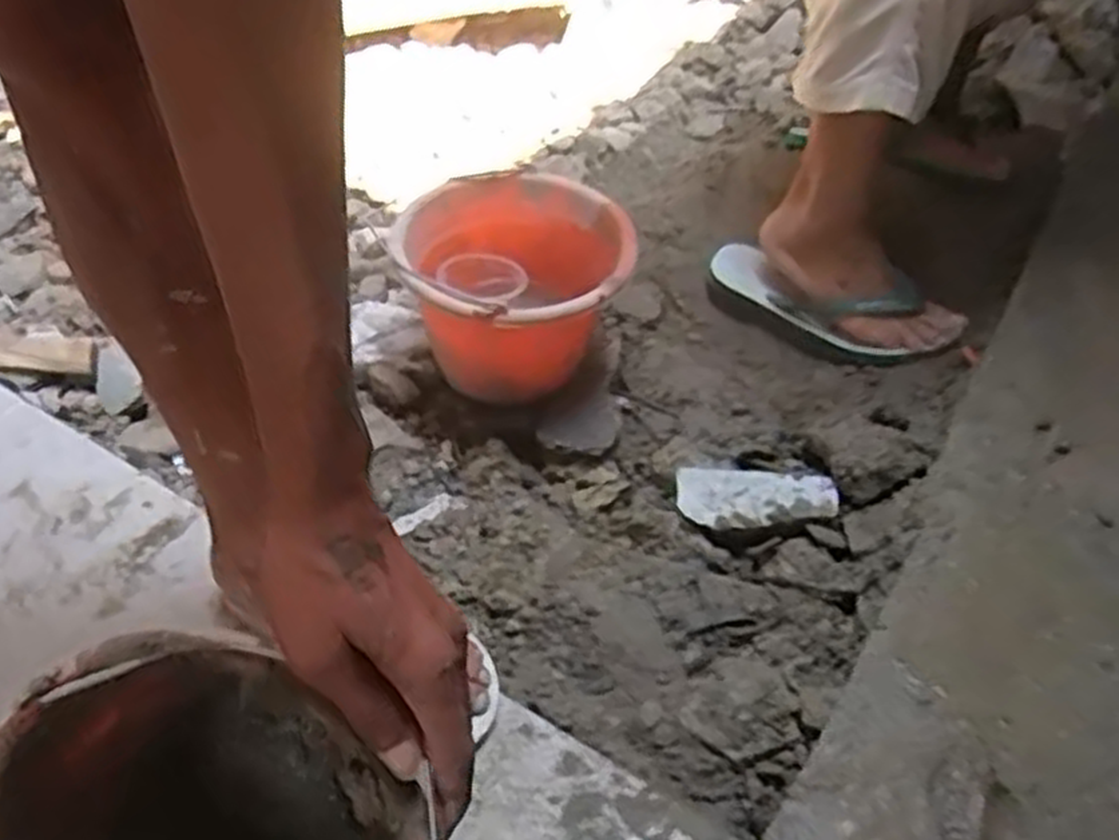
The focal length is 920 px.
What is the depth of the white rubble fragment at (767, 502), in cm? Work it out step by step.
Opposite edges: (675, 498), (839, 507)
True size ≈ 15.0 cm
Size in pixels = √((839 − 675)² + (507 − 498)²) = 164 px
Distance from the camera = focal length × true size ÷ size in pixels = 920 × 15.0 ÷ 164 = 84.1 cm
